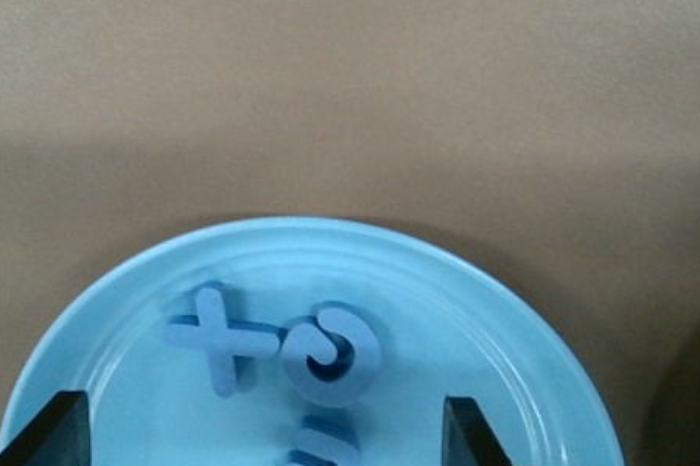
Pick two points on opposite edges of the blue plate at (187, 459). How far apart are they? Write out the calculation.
Real size ≈ 17.1 cm
Opposite edges: (14, 390), (595, 390)
Size in the image = 595 - 14 = 581 px
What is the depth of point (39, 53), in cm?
19.6
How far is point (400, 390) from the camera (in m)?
0.197
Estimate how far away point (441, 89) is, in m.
0.188
